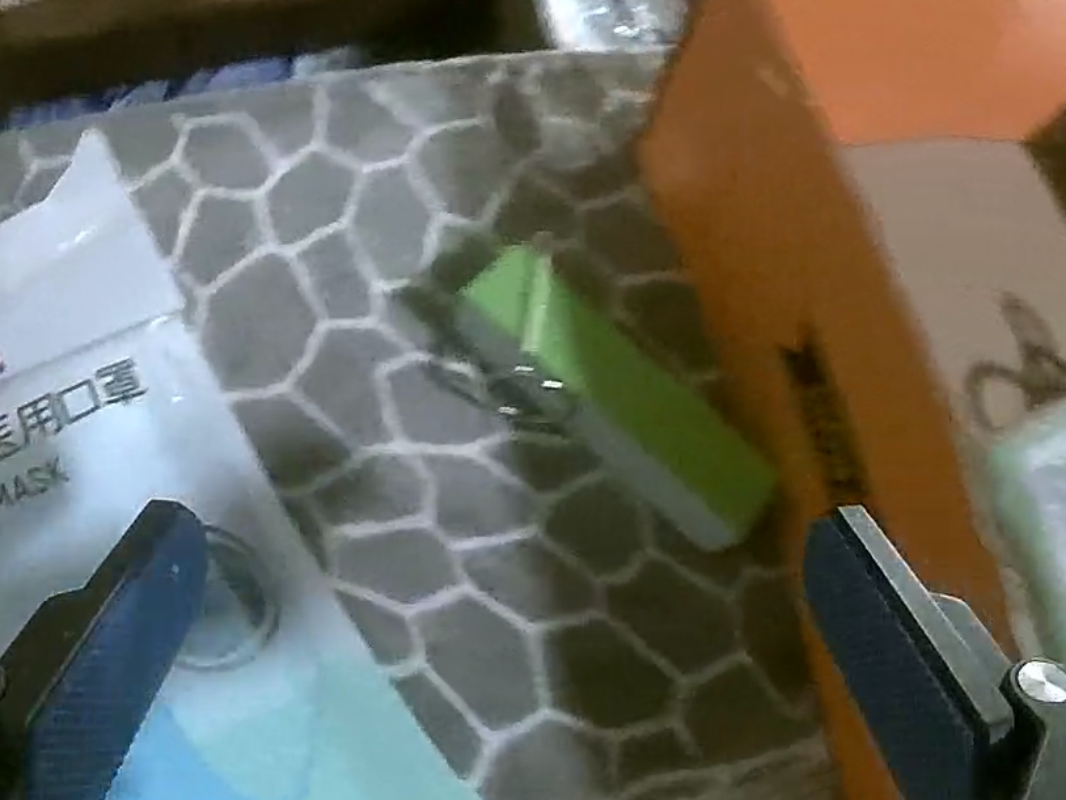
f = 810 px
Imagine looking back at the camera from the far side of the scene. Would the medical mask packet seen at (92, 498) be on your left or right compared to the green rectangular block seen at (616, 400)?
Right
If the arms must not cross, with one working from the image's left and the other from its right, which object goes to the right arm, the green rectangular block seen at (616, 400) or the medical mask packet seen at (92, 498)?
The green rectangular block
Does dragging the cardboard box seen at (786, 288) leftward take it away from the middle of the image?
No
